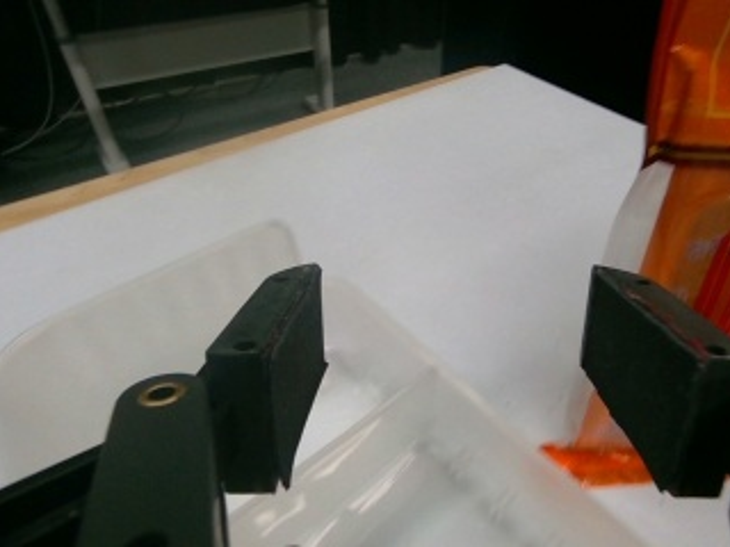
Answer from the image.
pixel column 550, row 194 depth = 401 millimetres
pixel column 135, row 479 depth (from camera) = 53 millimetres
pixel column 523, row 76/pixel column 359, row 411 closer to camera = Pixel column 359, row 411
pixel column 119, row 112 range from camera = 1867 millimetres
